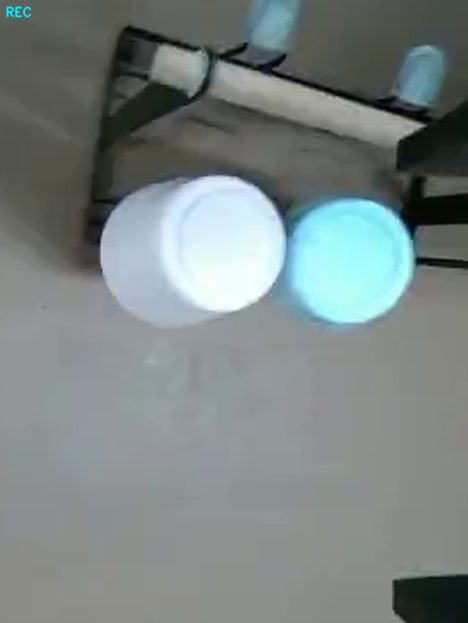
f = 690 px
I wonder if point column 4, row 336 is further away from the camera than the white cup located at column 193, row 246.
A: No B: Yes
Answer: B
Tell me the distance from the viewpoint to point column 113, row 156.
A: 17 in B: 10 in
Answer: A
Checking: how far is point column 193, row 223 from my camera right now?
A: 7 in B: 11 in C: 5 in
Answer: B
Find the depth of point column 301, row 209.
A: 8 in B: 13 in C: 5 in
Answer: B
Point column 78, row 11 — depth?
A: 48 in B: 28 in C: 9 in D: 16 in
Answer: D
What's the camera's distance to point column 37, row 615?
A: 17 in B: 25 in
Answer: A
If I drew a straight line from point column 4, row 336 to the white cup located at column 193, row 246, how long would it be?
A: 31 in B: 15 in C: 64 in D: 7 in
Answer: D
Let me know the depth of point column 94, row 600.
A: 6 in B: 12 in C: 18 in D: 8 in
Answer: C
